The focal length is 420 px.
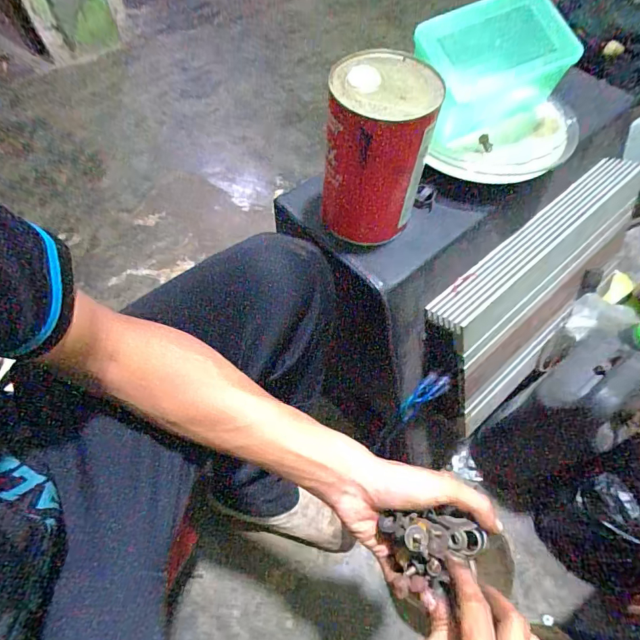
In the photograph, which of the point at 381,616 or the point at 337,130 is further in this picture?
the point at 381,616

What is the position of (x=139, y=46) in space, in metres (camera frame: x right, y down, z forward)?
(-0.584, -0.878, 1.378)

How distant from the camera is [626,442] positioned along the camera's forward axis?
1.649 feet

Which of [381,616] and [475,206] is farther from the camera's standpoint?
[381,616]

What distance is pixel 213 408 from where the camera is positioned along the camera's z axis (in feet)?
1.110

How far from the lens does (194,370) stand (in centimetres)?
34.4

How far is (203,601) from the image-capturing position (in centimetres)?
60.2

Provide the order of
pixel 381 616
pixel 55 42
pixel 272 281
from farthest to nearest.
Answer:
1. pixel 55 42
2. pixel 381 616
3. pixel 272 281

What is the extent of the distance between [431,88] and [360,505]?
34.7 cm

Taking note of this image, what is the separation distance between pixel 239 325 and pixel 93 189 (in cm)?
84.2

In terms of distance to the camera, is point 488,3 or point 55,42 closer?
point 488,3

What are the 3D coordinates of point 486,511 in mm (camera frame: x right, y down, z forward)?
(126, 146, 310)

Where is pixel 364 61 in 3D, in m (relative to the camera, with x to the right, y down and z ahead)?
(0.039, -0.227, 0.378)

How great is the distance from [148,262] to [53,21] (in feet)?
3.020

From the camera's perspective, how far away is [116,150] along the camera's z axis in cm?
122.8

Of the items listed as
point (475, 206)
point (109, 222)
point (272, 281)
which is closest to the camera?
point (272, 281)

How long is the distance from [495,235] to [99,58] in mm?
1397

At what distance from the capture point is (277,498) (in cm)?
58.5

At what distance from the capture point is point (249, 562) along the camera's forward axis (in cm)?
63.4

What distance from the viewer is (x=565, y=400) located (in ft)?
1.616

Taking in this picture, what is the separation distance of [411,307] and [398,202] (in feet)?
0.382

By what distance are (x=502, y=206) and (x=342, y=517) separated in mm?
381

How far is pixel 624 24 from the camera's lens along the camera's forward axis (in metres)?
1.076
